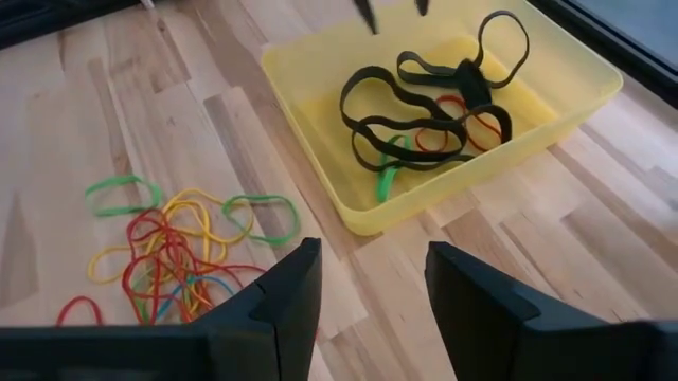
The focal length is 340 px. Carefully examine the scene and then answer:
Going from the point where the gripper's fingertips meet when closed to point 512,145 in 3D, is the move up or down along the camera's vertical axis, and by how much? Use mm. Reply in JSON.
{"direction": "up", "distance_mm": 54}

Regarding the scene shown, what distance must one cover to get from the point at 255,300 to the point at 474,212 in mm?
258

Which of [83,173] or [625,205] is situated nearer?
[625,205]

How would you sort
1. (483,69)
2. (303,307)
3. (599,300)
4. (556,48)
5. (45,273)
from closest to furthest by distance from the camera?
(303,307) < (599,300) < (45,273) < (556,48) < (483,69)

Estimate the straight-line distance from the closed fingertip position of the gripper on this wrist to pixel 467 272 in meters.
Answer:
0.035

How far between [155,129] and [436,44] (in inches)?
12.61

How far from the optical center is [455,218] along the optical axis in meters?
0.289

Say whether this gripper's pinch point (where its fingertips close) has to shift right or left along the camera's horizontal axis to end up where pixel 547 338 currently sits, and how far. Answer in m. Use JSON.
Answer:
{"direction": "right", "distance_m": 0.020}

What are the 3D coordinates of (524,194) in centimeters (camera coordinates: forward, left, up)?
(29.7, -15.6, -0.2)

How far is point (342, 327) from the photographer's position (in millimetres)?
252

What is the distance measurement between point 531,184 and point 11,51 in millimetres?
618

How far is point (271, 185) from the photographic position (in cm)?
31.3

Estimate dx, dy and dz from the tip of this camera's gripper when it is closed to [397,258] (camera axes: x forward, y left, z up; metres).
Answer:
(0.166, -0.031, -0.035)

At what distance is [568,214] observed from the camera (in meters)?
0.286

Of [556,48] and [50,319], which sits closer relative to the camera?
[50,319]

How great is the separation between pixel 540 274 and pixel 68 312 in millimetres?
370

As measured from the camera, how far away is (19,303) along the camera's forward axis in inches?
10.69

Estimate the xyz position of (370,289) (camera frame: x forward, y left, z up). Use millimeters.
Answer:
(264, -19, -75)

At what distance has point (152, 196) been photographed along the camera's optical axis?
314mm

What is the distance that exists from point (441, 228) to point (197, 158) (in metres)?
0.237

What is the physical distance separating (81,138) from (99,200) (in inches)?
3.44

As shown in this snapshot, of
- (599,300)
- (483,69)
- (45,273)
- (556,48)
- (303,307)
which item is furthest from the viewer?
(483,69)

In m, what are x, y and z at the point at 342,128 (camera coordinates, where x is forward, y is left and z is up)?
(0.341, 0.003, 0.063)

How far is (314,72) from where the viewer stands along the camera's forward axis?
34.2cm

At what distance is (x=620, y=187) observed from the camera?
0.295m

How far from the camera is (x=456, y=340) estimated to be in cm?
8.3

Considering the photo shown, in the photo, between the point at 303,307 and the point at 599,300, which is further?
the point at 599,300
